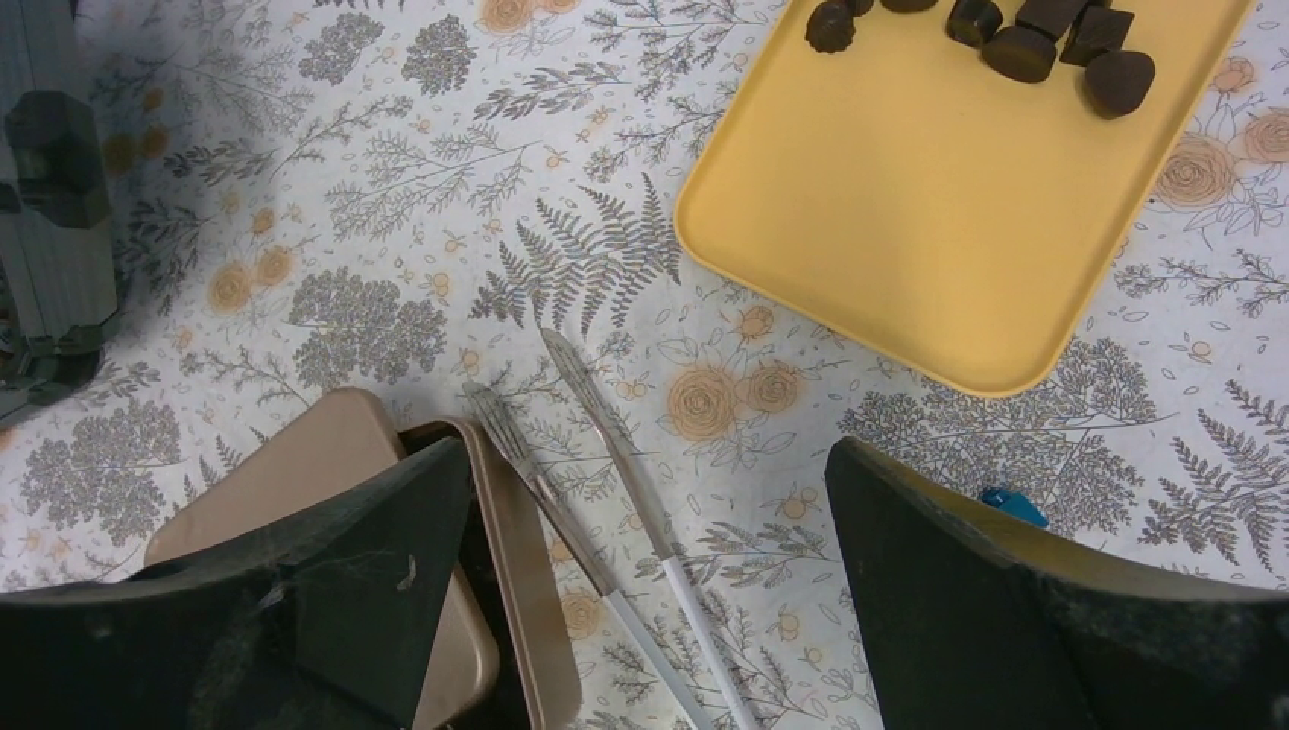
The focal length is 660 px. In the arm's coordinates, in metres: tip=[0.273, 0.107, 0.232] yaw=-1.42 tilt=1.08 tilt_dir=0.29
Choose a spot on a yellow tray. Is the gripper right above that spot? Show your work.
Yellow tray: pixel (915, 190)
Going straight down, the gripper lands at: (759, 478)
Error right in the image ~ 0.094 m
Error up in the image ~ 0.157 m
Image right, in the arm's axes = (cos(yaw), sin(yaw)) = (cos(-1.42), sin(-1.42)) = (0.150, -0.989)
Image up, in the arm's axes = (-sin(yaw), cos(yaw)) = (0.989, 0.150)
Move = error right * image right + error up * image up = 0.094 * (0.150, -0.989) + 0.157 * (0.989, 0.150) = (0.169, -0.069) m
New position = tip + move = (0.273, 0.107) + (0.169, -0.069) = (0.442, 0.038) m
Distance to move = sqrt(0.169**2 + (-0.069)**2) = 0.183 m
Lined up (within 0.02 m)? 0.183 >= 0.02, so no
